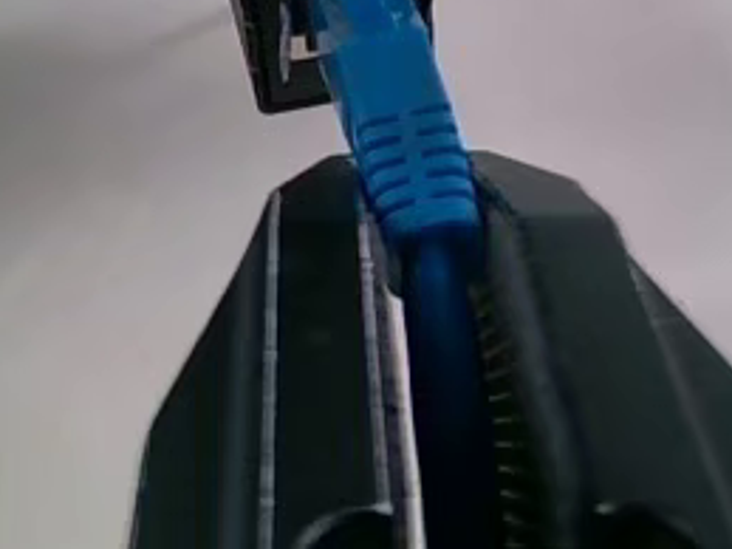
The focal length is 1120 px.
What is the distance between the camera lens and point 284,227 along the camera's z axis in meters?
0.080

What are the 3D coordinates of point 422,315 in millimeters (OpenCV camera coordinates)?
(4, 3, 78)

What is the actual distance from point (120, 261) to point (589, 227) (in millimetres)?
182

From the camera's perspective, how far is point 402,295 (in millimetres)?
80

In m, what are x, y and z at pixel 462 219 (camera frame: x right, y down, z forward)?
(0.007, -0.004, 0.081)

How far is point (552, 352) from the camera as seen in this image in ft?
0.221

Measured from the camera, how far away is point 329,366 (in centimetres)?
6.8

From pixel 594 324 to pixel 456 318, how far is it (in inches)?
0.44

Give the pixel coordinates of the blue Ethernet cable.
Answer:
(405, 140)

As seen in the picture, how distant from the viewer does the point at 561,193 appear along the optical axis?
84mm

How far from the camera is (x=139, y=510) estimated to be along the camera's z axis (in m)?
0.065

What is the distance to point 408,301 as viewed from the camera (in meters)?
0.080

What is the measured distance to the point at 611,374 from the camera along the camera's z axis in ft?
0.219
